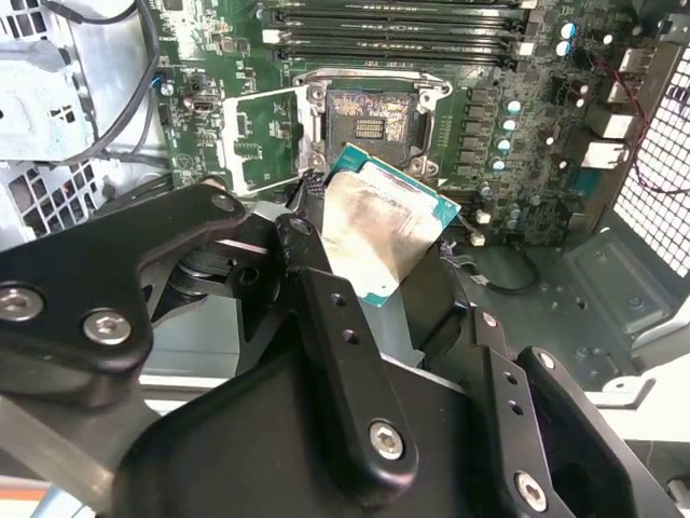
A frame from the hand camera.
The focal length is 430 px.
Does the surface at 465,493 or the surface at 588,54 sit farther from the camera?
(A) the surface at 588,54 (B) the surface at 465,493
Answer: A
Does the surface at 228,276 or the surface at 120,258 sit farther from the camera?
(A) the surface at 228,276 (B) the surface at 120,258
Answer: A
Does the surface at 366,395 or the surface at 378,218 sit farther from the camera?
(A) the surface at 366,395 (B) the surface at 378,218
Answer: B
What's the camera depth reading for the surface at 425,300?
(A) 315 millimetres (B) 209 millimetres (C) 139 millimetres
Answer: C
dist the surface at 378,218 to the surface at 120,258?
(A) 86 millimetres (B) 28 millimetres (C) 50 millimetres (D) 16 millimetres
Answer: A
